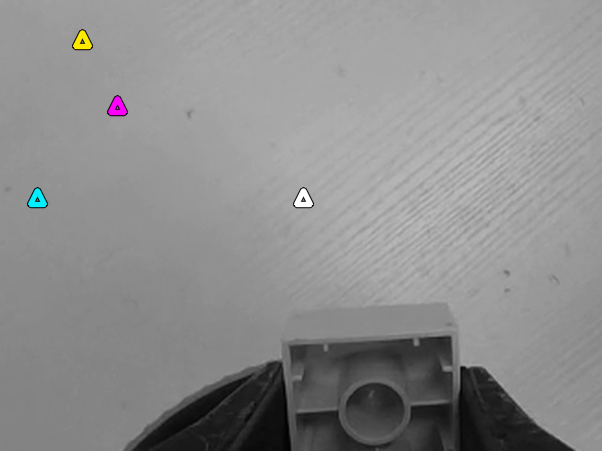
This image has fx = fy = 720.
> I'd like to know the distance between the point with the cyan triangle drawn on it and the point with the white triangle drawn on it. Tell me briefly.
Best guess: 10.3 centimeters.
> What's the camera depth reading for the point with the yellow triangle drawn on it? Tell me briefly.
30.8 centimeters from the camera.
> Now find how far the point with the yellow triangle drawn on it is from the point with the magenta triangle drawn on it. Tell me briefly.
Looks like 3.1 centimeters.
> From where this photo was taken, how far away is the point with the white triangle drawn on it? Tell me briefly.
I'd say 28.6 centimeters.
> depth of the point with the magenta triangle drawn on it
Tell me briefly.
Roughly 30.1 centimeters.
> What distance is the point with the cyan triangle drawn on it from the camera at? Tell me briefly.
It's about 29.8 centimeters away.
